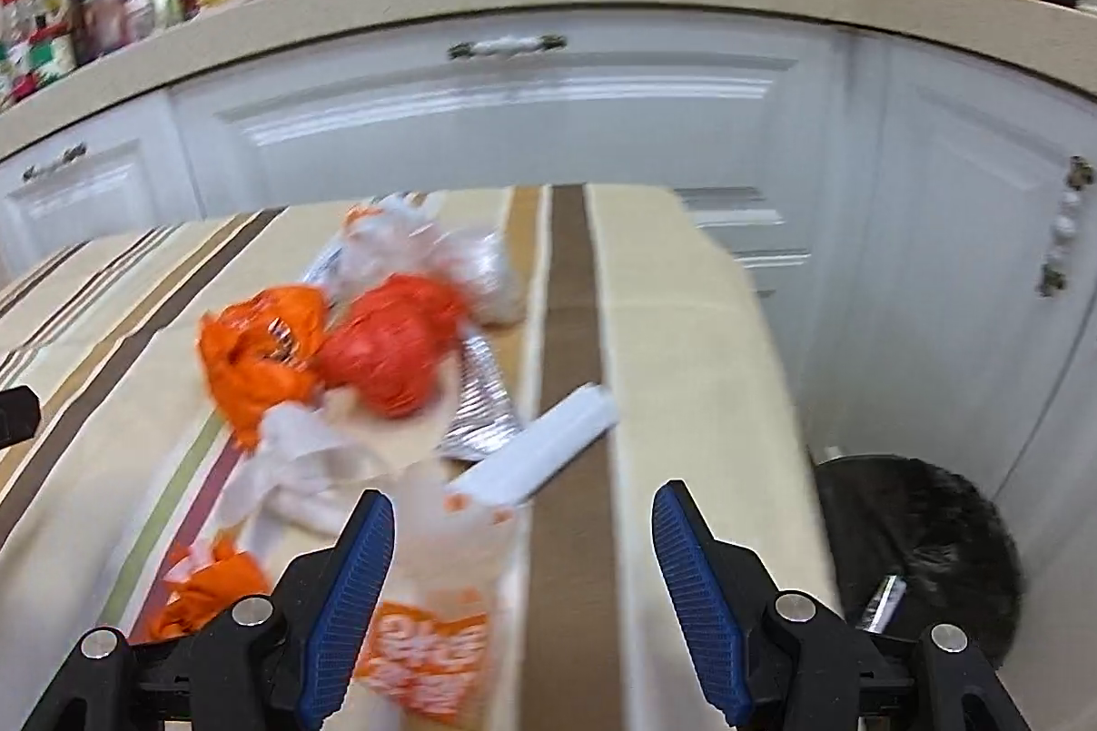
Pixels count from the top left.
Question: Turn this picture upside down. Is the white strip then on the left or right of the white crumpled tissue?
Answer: left

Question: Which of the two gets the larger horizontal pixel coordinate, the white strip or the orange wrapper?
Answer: the white strip

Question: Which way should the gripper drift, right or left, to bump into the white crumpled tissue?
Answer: left

